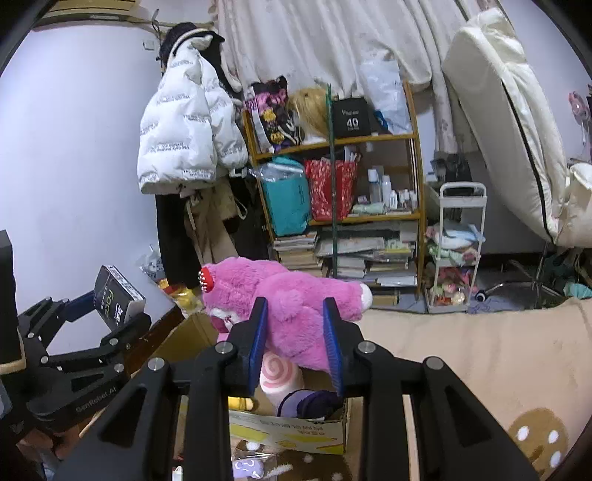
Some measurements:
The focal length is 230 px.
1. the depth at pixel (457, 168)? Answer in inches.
The depth is 23.1 in.
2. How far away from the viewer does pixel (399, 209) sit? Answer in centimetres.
89.3 cm, roughly.
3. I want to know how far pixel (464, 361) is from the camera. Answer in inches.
About 9.6 in from the camera.
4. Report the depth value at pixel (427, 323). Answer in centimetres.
The camera is 34.5 cm from pixel (427, 323).
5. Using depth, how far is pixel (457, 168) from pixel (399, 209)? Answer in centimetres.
Approximately 33.7 cm.
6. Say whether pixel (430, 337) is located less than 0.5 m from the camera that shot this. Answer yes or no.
Yes.
